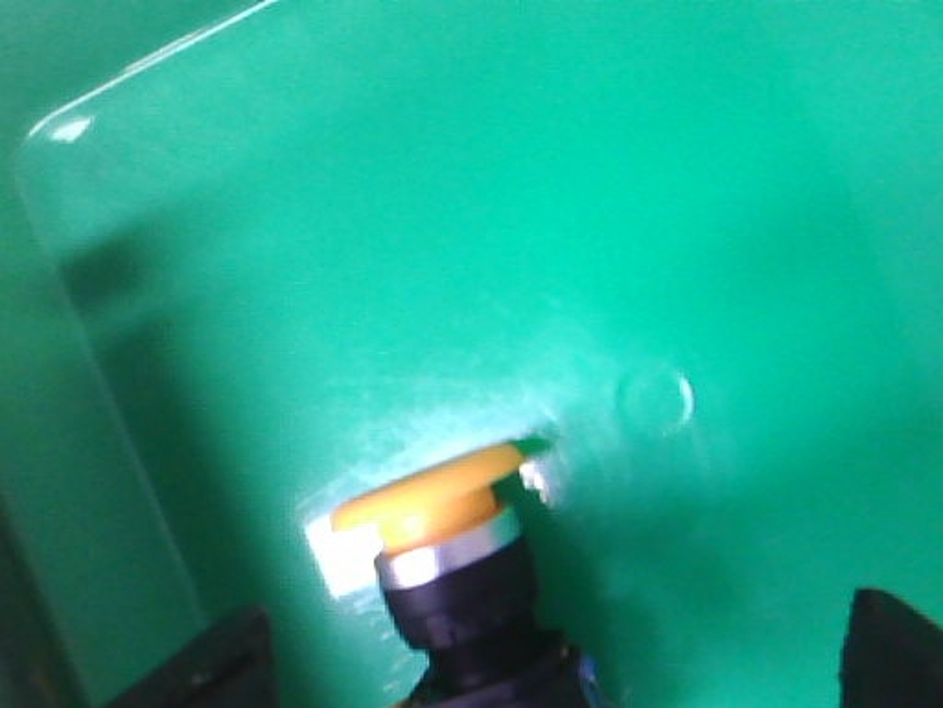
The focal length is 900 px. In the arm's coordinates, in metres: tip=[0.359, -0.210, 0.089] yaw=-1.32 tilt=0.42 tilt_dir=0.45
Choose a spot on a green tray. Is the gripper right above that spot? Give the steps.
Green tray: pixel (800, 266)
Going straight down, the gripper lands at: (605, 590)
Offset right in the picture ≈ 0.043 m
Offset up in the picture ≈ 0.066 m
Picture right, in the arm's axes = (cos(yaw), sin(yaw)) = (cos(-1.32), sin(-1.32)) = (0.248, -0.969)
Picture up, in the arm's axes = (-sin(yaw), cos(yaw)) = (0.969, 0.248)
Move = offset right * picture right + offset up * picture up = 0.043 * (0.248, -0.969) + 0.066 * (0.969, 0.248) = (0.075, -0.025) m
New position = tip + move = (0.359, -0.210) + (0.075, -0.025) = (0.434, -0.235) m
Distance to move = sqrt(0.075^2 + (-0.025)^2) = 0.079 m
Lined up (within 0.02 m)? 0.079 >= 0.02, so no
